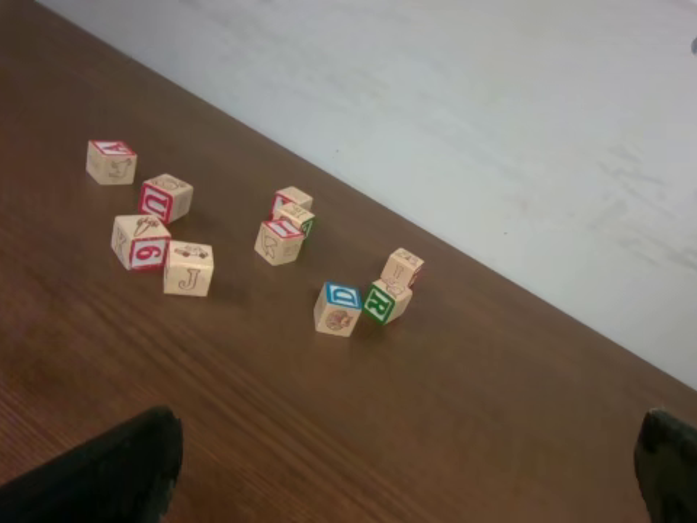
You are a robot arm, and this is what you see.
- More than 20 mm wide: is that true of the snail-printed cube at [141, 238]?
[A] Yes
[B] No
- A
- Depth estimate for the snail-printed cube at [141, 238], please.
[A] 235 mm
[B] 345 mm
- B
